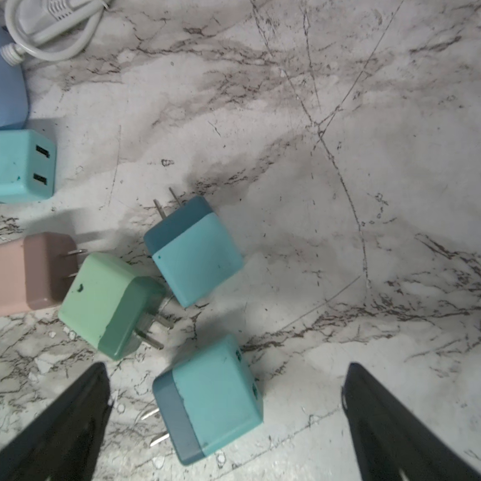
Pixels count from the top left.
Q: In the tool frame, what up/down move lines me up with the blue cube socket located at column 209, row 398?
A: Shift 46 mm down.
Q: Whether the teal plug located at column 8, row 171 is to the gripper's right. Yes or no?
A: no
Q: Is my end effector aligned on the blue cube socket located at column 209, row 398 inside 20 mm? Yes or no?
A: no
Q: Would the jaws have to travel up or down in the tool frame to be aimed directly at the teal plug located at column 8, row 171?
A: You'd move up.
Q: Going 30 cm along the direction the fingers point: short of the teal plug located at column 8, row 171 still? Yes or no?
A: no
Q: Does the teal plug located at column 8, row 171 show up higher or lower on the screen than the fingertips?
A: The teal plug located at column 8, row 171 is higher in the photo.
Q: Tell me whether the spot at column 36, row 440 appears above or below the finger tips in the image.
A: In the image, the spot at column 36, row 440 is below the finger tips.
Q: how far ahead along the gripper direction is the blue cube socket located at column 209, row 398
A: Still 24 mm.
